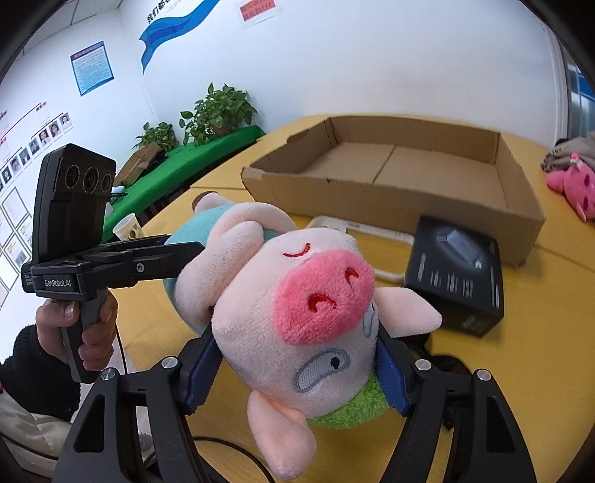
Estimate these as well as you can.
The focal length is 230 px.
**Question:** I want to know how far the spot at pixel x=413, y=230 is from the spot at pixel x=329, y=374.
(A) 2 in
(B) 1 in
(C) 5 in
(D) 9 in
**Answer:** (D)

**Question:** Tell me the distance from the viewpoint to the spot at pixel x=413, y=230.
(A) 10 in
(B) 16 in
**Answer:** (A)

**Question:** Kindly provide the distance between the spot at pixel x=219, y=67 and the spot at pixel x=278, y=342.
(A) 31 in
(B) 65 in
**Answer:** (B)

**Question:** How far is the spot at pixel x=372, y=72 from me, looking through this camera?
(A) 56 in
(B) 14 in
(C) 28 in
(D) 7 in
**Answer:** (C)

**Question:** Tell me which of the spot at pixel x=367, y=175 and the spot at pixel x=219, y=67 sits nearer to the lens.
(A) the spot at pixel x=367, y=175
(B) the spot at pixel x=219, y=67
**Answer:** (A)

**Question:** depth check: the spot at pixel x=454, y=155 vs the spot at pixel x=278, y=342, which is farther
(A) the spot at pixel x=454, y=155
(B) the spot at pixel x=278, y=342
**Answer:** (A)

